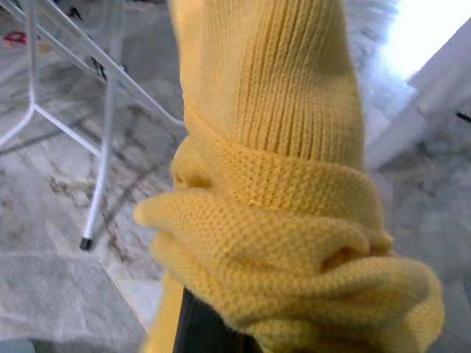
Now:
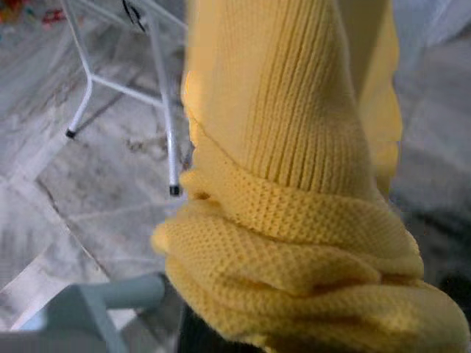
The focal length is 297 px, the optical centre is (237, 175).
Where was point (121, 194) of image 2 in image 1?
[23, 235]
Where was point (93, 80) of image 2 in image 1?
[35, 109]
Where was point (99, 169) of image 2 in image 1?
[7, 201]
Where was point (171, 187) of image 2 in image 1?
[84, 239]
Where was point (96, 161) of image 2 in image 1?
[8, 192]
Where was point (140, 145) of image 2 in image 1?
[64, 186]
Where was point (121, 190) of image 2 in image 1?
[25, 230]
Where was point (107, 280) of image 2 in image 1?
out of view
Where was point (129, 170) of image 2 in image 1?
[42, 211]
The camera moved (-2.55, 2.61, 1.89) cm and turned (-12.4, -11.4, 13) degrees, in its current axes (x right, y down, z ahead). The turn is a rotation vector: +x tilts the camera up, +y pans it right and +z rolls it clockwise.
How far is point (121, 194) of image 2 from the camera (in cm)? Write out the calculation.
Same point in image 1: (23, 235)
Lens distortion: small
Without the rotation = (23, 235) rotated by (12.4, 11.4, -13) degrees = (116, 201)
Shift in y = 201 - 194 = 7 px, too small to triangulate
Depth by eye ~ 90.0 cm
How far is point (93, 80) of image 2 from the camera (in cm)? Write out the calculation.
Same point in image 1: (35, 109)
Lens distortion: small
Without the rotation = (35, 109) rotated by (12.4, 11.4, -13) degrees = (88, 89)
Shift in y = 89 - 80 = 9 px, too small to triangulate
Depth by eye ~ 92.4 cm
